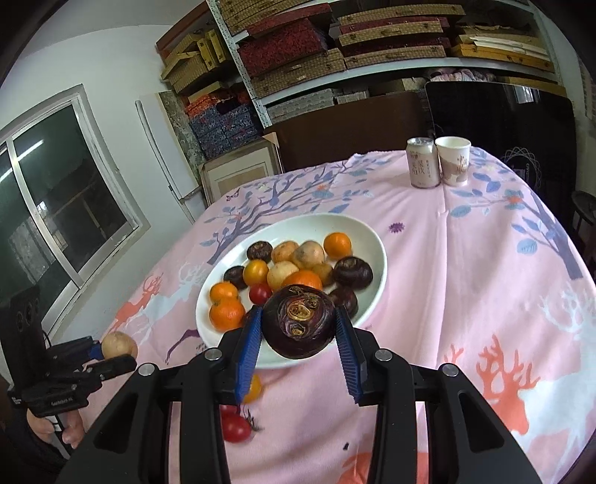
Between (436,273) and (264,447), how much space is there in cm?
25.7

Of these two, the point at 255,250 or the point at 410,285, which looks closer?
the point at 410,285

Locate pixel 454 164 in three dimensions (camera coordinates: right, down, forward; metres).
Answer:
(0.281, -0.162, 0.324)

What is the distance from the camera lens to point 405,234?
0.31m

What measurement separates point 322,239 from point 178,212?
1410 millimetres

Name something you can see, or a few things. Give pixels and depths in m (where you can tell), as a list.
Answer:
- white plate (365, 230): 0.292 m
- paper cup (453, 159): 0.319 m
- yellow tomato (255, 388)
- dark purple water chestnut (299, 322)
- drink can (422, 162): 0.356 m

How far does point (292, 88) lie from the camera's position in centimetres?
101.3

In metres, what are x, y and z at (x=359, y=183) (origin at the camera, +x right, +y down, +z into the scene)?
(0.134, -0.158, 0.486)

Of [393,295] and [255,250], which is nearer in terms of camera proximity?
[393,295]

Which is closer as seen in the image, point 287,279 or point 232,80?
point 287,279

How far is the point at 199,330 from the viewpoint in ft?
0.82

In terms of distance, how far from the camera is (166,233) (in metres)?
1.34

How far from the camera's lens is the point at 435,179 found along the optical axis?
36.9 centimetres

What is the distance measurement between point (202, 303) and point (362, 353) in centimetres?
27.3

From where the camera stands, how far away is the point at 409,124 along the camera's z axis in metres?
0.92

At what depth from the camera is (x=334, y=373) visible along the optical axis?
0.20m

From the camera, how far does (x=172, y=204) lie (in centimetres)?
137.6

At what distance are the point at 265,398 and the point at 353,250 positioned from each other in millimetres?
211
